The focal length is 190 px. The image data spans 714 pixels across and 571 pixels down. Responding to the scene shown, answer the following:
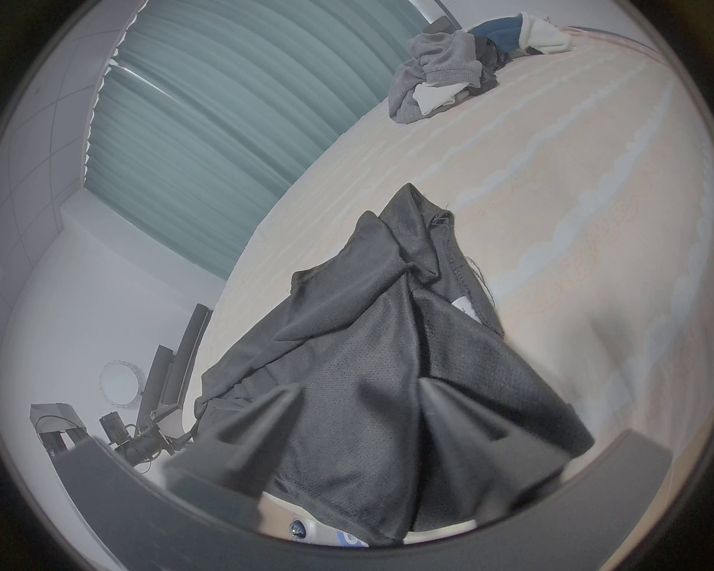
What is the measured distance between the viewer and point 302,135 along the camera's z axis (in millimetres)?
1203

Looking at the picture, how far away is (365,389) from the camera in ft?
0.333

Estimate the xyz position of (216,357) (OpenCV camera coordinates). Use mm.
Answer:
(-380, 194, 438)

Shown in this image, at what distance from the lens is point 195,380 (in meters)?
0.548

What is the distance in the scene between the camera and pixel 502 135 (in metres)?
0.132

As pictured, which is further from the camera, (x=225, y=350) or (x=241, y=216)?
(x=241, y=216)

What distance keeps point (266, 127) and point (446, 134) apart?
1572mm

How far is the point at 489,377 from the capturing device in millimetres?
68

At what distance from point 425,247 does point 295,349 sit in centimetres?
15.4

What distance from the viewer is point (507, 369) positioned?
0.208 feet

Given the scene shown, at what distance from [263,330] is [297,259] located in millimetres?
130

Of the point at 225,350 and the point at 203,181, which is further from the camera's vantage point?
the point at 203,181

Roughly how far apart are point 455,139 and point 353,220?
164 millimetres

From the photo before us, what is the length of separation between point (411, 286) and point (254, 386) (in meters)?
0.223

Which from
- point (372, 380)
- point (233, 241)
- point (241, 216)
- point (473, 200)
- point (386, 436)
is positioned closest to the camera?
point (386, 436)

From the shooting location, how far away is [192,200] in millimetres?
1430

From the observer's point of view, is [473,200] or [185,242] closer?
[473,200]

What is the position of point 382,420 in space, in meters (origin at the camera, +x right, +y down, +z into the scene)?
(0.013, 0.068, 0.086)

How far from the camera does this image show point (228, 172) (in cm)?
132.6

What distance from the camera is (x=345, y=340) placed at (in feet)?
0.432

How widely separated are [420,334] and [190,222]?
2436 mm

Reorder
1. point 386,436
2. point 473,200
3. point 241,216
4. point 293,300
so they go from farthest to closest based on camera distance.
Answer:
1. point 241,216
2. point 293,300
3. point 473,200
4. point 386,436

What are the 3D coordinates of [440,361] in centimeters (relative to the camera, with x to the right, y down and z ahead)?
(4.2, 3.8, 8.9)
